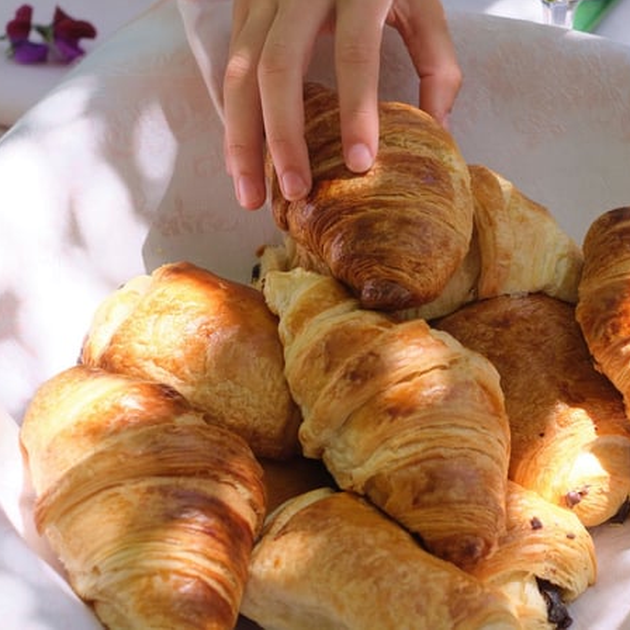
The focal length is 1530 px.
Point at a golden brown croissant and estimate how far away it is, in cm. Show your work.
Position in the image: (491, 252)
Opposite edges: (263, 269), (578, 246)
Size in the image = √((578 - 263)² + (269 - 246)²) = 316 px
Actual size ≈ 12.6 cm
Distance from the camera = focal length × actual size / size in the image = 1530 × 12.6 / 316 = 61.0 cm
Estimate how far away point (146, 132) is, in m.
0.67
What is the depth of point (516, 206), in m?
0.62
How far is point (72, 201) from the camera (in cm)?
63.7
